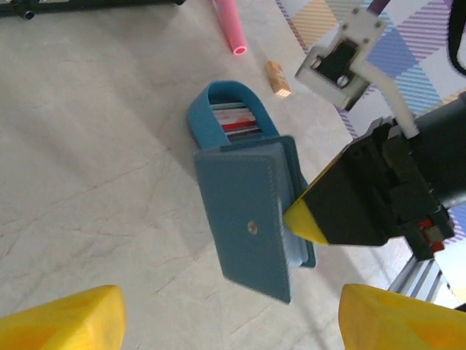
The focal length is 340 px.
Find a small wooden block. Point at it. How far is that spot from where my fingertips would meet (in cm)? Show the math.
Where the fingertips would meet: at (231, 303), depth ~ 9.3 cm
Small wooden block: at (274, 72), depth ~ 57.6 cm
Ahead = object depth - fingertip depth = 57.6 - 9.3 = 48.3 cm
Right of the fingertips ~ 7.7 cm
Down from the fingertips ~ -20.5 cm
Distance = sqrt(ahead**2 + right**2 + down**2) = sqrt(48.3**2 + 7.7**2 + (-20.5)**2) = 53.0 cm
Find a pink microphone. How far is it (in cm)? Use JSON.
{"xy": [236, 43], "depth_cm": 52.9}
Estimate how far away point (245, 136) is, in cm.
41.0
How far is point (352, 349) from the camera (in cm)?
8.4
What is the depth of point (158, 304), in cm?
27.3
